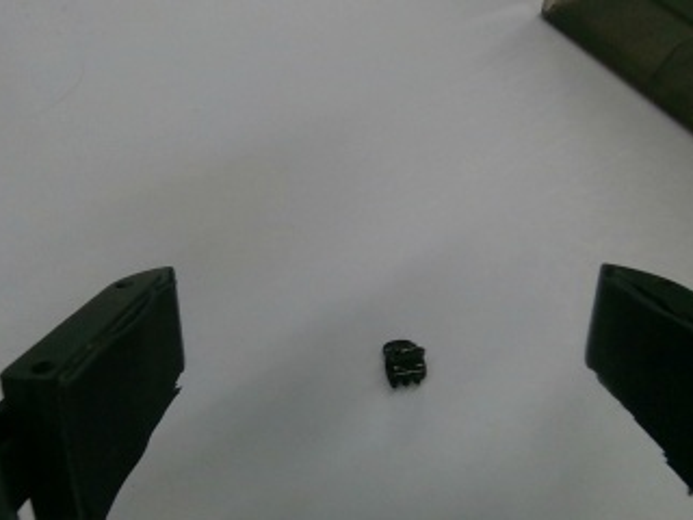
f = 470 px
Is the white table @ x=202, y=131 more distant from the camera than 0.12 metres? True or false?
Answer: true
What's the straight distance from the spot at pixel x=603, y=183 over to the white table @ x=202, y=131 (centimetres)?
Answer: ~16.3 centimetres
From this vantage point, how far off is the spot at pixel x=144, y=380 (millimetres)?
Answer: It's about 78 millimetres away.
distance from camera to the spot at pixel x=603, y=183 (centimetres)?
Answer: 19.1 centimetres or so.
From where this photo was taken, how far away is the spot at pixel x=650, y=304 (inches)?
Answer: Its depth is about 3.1 inches.
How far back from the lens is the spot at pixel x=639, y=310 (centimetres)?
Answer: Looks like 8.1 centimetres.
